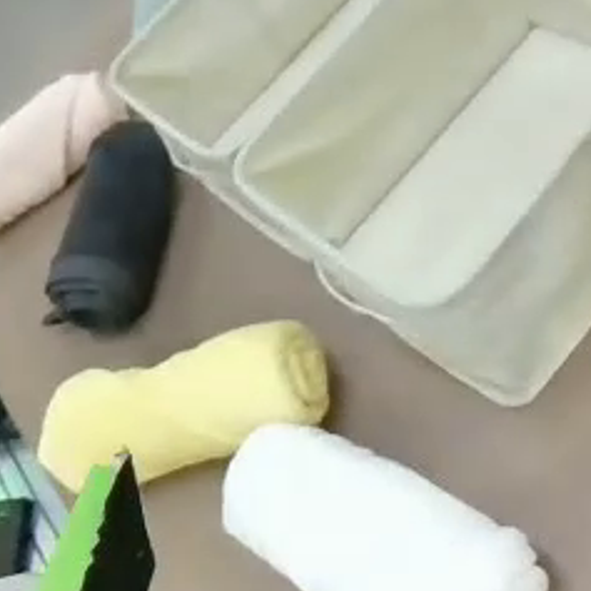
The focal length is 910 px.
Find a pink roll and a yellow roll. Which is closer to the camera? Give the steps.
Pink roll: at (33, 150), depth ~ 90.5 cm
Yellow roll: at (183, 412), depth ~ 61.6 cm
Comparison: 61.6 < 90.5
Answer: yellow roll
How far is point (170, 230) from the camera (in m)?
0.825
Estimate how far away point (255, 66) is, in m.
0.848
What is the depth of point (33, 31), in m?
3.223
